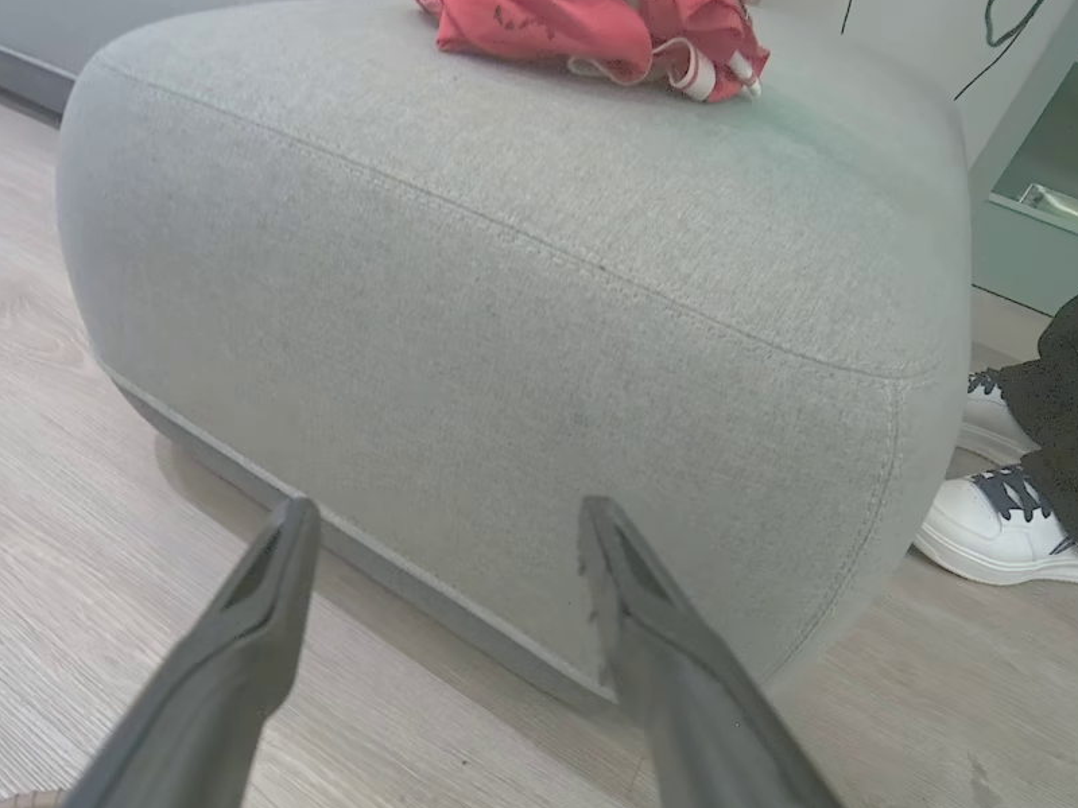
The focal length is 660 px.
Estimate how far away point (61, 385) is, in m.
0.649
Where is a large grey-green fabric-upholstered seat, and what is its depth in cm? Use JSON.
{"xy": [487, 310], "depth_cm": 30.0}
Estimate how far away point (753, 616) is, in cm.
31.7
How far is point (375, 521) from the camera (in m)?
0.408
